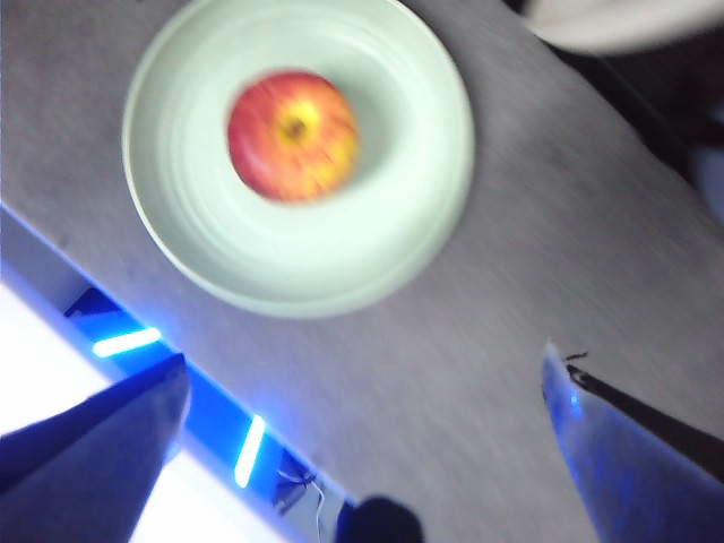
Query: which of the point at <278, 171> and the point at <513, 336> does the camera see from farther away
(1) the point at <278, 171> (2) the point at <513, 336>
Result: 2
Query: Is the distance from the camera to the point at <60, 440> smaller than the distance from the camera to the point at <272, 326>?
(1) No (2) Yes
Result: 2
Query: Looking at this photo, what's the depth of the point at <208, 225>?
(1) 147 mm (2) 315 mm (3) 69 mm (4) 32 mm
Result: 2
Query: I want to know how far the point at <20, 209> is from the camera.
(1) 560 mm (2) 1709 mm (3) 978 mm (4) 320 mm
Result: 4
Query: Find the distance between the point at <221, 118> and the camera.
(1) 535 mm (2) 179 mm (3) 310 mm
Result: 3
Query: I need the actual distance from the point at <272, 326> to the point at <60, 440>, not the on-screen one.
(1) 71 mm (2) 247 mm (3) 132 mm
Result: 2
